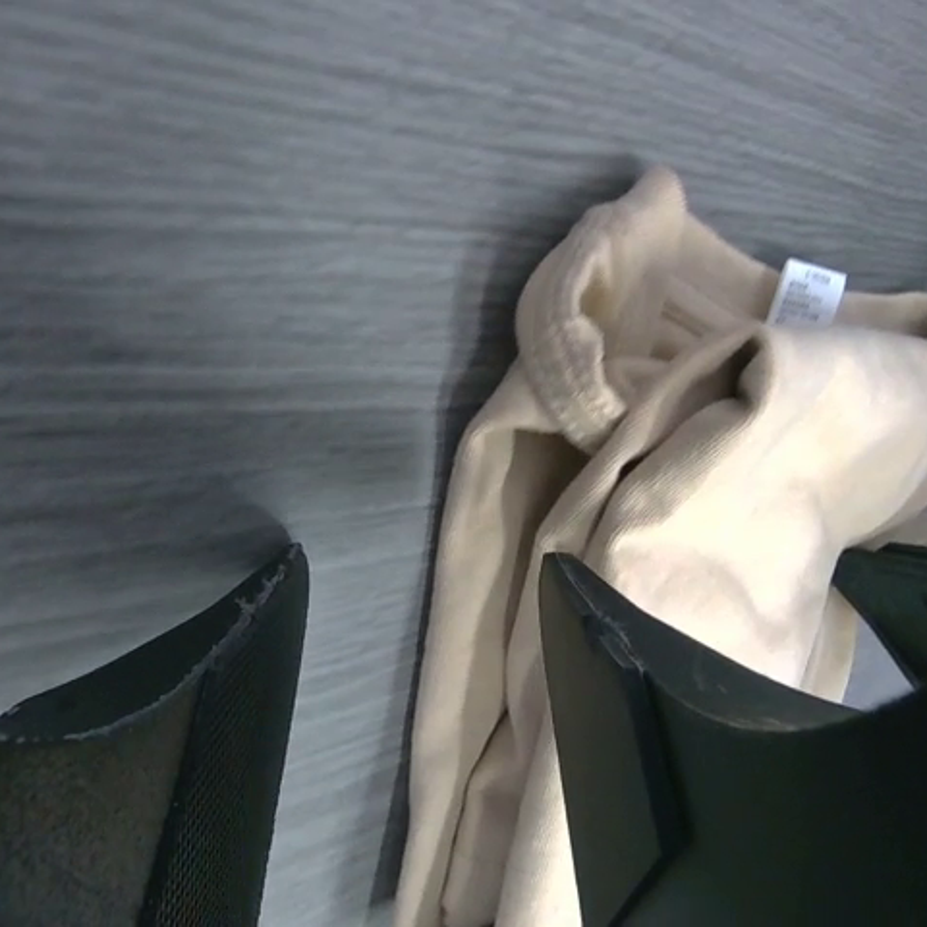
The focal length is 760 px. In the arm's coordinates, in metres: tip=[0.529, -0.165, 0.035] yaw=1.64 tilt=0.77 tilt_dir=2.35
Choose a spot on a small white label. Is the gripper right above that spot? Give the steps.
Small white label: pixel (808, 290)
Where the gripper would land: (380, 528)
Error right in the image ≈ 0.122 m
Error up in the image ≈ 0.041 m
Image right, in the arm's axes = (cos(yaw), sin(yaw)) = (cos(1.64), sin(1.64)) = (-0.069, 0.998)
Image up, in the arm's axes = (-sin(yaw), cos(yaw)) = (-0.998, -0.069)
Move = error right × image right + error up × image up = 0.122 × (-0.069, 0.998) + 0.041 × (-0.998, -0.069) = (-0.049, 0.119) m
New position = tip + move = (0.529, -0.165) + (-0.049, 0.119) = (0.480, -0.046) m
Length of the move = √((-0.049)² + 0.119²) = 0.129 m
Lined up (within 0.02 m)? 0.129 ≥ 0.02, so no
